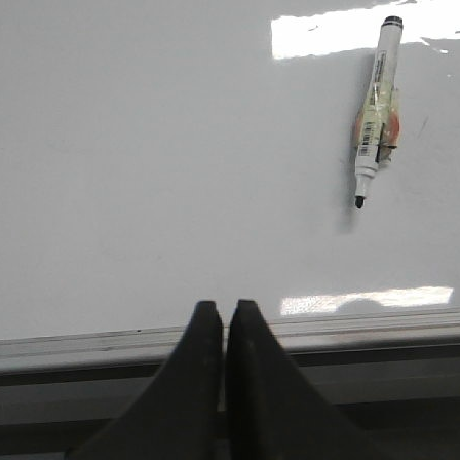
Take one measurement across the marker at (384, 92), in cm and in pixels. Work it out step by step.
Physical span ≈ 13.5 cm
Opposite edges: (360, 207), (400, 17)
Span in the image = sqrt((400 - 360)^2 + (207 - 17)^2) = 194 px
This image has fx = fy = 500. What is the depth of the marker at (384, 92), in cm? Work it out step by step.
Distance = focal length * physical span / span in the image = 500 * 13.5 / 194 = 34.8 cm
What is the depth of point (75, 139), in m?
0.359
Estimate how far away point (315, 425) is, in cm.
6.9
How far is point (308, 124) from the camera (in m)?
0.356
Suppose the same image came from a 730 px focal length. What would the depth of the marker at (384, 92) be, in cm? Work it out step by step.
Distance = focal length * physical span / span in the image = 730 * 13.5 / 194 = 50.8 cm
